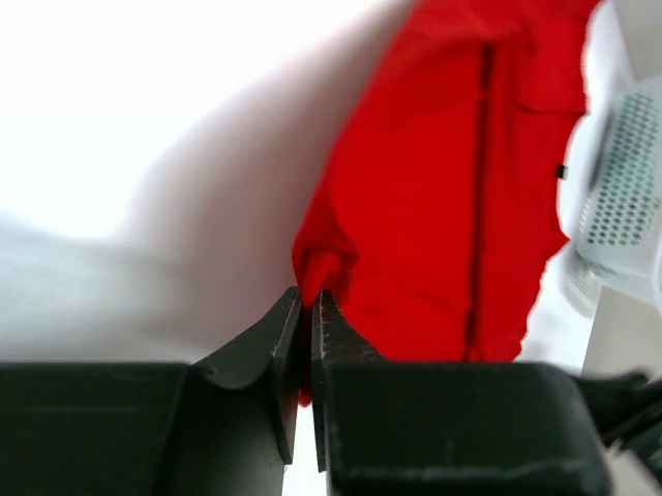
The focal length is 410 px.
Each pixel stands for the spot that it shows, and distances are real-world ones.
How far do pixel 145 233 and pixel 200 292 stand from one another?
0.040m

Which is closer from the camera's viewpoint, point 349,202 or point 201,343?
point 201,343

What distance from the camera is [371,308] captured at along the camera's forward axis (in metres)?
0.272

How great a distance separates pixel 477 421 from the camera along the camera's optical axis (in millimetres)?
31

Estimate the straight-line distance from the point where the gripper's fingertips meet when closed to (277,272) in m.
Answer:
0.078

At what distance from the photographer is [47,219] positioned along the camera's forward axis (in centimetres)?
14.8

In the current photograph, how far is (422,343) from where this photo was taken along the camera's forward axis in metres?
0.317

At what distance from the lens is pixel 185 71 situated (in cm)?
17.4

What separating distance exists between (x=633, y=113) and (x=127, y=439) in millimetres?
755

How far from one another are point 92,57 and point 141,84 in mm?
19

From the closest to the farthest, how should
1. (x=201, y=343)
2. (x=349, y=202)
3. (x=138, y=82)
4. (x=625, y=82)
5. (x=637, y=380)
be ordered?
1. (x=138, y=82)
2. (x=201, y=343)
3. (x=349, y=202)
4. (x=637, y=380)
5. (x=625, y=82)

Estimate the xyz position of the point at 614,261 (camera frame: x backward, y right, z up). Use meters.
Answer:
(-0.543, 0.395, -0.014)

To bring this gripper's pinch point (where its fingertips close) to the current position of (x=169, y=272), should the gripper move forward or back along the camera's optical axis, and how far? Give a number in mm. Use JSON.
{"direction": "forward", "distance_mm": 34}

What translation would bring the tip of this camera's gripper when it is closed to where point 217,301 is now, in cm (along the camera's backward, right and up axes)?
(-5.4, -4.7, -0.8)

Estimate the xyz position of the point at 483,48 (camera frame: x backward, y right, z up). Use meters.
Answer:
(-0.319, 0.127, 0.162)

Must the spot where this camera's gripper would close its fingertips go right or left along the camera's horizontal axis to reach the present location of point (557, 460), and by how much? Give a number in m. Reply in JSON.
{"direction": "right", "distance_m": 0.023}

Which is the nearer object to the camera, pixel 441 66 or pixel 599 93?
pixel 441 66

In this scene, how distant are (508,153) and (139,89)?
12.26 inches

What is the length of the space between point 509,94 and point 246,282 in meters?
0.286

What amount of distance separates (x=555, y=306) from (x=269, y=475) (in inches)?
23.64

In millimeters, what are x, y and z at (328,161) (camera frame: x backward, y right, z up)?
(-230, 3, 51)

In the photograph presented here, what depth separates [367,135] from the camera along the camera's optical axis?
24.5 cm

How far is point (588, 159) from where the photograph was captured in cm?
56.6

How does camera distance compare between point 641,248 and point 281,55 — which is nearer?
point 281,55

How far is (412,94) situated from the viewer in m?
0.274

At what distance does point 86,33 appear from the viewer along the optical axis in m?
0.147

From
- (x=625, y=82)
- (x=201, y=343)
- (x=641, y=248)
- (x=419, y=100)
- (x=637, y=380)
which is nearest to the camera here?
(x=201, y=343)
